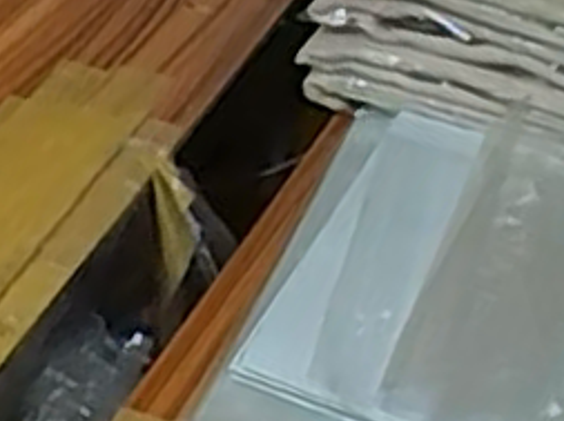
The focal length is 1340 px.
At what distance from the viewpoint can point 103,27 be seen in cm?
89.4

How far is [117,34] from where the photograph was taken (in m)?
0.89

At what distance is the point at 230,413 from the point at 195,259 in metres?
0.18

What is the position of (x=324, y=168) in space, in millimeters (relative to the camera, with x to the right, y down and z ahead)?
(25, -25, 797)

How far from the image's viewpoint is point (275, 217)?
76.7 cm

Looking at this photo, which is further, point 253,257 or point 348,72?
point 348,72

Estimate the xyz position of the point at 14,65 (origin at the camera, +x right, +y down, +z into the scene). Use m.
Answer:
(-0.168, -0.091, 0.843)

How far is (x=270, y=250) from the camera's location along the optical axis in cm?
73.1

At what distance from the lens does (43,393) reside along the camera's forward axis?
0.73 metres

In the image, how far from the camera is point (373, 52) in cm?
82.1

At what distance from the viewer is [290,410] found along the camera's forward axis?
609 mm

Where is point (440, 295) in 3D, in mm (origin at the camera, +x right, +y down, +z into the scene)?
(79, 43, 673)

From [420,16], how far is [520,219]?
0.15 m

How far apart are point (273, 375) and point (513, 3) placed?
27.7 centimetres

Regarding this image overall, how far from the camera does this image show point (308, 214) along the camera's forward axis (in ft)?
2.45

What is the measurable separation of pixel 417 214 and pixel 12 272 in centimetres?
22.0

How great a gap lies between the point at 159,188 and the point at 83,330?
0.312 ft

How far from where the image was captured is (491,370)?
0.62 metres

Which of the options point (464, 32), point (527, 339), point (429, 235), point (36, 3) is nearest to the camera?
point (527, 339)

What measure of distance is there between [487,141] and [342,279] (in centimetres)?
16.9

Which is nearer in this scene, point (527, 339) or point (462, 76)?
point (527, 339)

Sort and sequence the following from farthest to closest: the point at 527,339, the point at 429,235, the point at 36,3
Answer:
the point at 36,3 → the point at 429,235 → the point at 527,339
